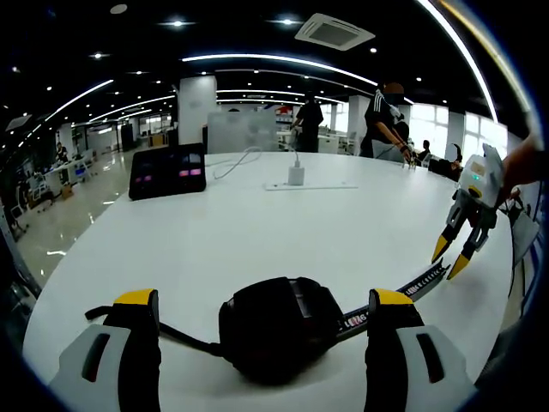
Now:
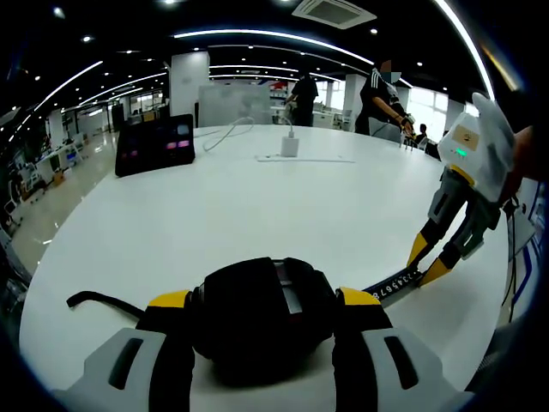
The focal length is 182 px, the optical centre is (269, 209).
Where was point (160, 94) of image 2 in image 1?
[169, 117]
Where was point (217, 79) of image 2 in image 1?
[224, 103]
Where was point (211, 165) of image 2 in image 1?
[222, 192]
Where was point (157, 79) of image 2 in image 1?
[166, 101]
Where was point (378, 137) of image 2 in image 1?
[382, 159]
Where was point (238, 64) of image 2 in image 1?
[244, 89]
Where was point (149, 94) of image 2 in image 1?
[158, 116]
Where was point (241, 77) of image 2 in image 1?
[247, 102]
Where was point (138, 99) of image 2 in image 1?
[147, 120]
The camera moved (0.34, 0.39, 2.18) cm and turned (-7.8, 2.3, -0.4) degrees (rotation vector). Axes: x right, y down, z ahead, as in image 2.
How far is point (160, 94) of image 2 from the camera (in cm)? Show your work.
Same point in image 1: (169, 117)
Lens distortion: too large to triangulate
Depth: about 362.7 cm
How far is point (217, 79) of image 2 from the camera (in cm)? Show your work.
Same point in image 1: (224, 103)
Lens distortion: too large to triangulate
Depth: about 478.7 cm
